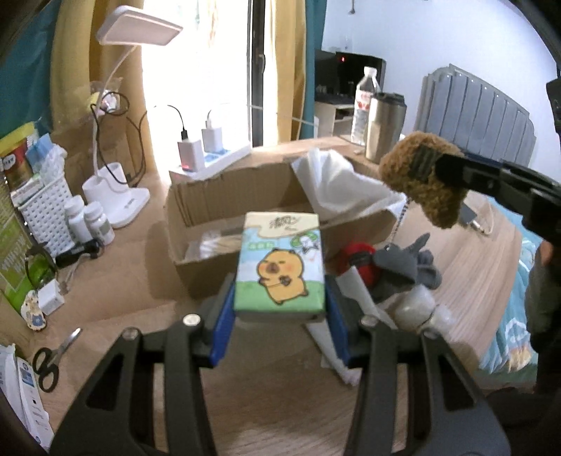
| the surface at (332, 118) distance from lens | 120 cm |
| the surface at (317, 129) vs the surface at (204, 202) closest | the surface at (204, 202) |
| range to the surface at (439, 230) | 28 cm |
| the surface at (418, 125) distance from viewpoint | 163 cm |
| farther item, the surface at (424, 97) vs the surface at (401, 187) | the surface at (424, 97) |
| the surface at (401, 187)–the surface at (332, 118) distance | 127 cm |
